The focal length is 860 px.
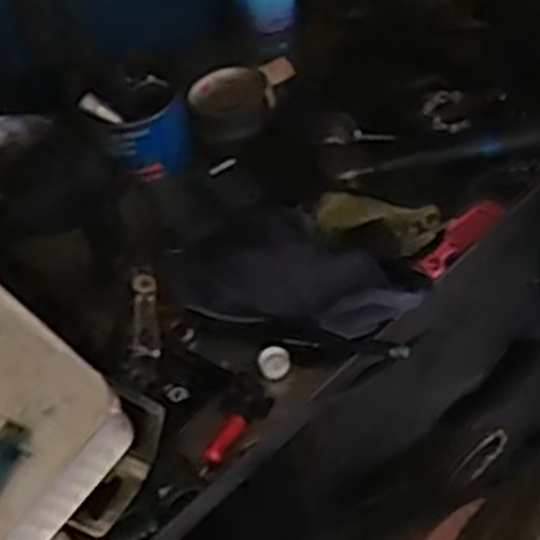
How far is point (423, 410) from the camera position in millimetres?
909

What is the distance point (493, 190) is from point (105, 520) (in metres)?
0.436

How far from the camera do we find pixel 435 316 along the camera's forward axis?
0.749 meters

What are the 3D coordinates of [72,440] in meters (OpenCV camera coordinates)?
(-0.123, 0.107, 0.565)

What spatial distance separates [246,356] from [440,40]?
1.501ft

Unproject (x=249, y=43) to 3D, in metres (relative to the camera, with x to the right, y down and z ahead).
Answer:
(-0.023, -0.260, 0.978)

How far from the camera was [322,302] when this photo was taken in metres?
0.679

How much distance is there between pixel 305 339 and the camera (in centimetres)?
69.0

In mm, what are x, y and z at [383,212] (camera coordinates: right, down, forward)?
(97, -50, 727)

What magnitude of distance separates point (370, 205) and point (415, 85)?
0.612 feet

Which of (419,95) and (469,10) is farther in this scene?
(469,10)

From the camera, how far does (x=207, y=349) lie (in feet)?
2.377

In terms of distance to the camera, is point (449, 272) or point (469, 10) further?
point (469, 10)

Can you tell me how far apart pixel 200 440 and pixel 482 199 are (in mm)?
334

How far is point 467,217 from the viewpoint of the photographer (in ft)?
2.468

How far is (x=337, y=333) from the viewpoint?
67.5 cm

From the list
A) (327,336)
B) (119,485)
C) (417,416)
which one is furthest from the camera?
(417,416)

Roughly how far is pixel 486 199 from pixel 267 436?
0.981 ft

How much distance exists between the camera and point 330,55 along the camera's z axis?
975mm

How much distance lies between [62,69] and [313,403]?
411 millimetres

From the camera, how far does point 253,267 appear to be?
2.325 ft

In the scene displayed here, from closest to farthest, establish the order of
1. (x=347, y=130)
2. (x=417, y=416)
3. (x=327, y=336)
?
1. (x=327, y=336)
2. (x=347, y=130)
3. (x=417, y=416)
